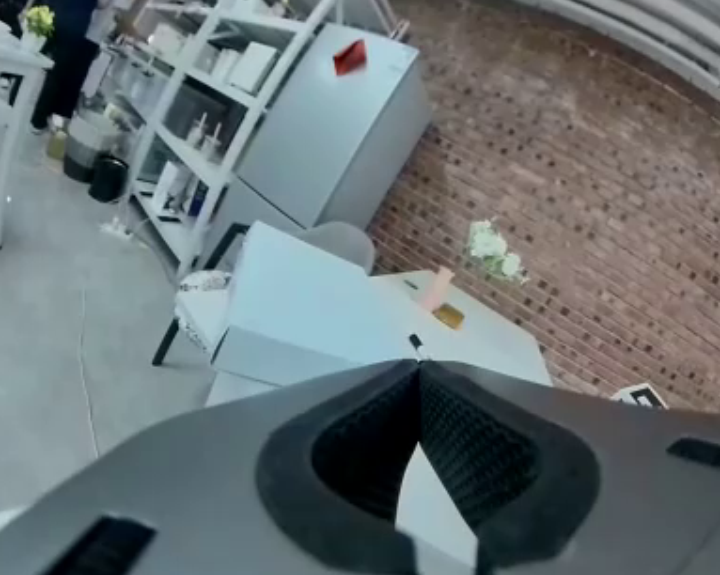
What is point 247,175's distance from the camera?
4.025ft

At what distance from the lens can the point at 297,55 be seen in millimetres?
1062

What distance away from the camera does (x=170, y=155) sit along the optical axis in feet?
5.806

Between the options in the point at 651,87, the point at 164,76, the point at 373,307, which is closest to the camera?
the point at 373,307

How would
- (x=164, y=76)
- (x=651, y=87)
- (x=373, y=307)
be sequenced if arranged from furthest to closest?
(x=164, y=76)
(x=651, y=87)
(x=373, y=307)

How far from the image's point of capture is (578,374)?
1267 millimetres

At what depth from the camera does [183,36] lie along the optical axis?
1482 mm

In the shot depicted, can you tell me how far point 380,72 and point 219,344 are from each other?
1.110 metres

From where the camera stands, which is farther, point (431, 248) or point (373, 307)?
point (431, 248)

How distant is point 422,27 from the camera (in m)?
1.327

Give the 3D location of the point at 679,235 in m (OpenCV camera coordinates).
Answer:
(1.664, -0.166, 0.917)

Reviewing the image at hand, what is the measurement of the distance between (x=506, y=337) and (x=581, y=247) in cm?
73.4

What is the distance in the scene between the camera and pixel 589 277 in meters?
1.181

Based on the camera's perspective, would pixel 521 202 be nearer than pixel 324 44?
No

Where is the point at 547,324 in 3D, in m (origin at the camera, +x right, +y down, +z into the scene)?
(0.963, 0.234, 1.308)

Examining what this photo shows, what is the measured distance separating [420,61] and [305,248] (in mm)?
1626

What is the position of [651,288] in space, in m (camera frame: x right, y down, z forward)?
(1.491, 0.099, 1.035)

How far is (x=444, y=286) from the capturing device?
0.785 meters

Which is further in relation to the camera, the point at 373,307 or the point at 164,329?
the point at 164,329

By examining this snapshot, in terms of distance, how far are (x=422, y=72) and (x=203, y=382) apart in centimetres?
196.8

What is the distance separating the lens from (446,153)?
140.3 centimetres

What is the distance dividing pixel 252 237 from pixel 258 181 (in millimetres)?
884

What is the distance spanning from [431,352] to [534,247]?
3.542 feet
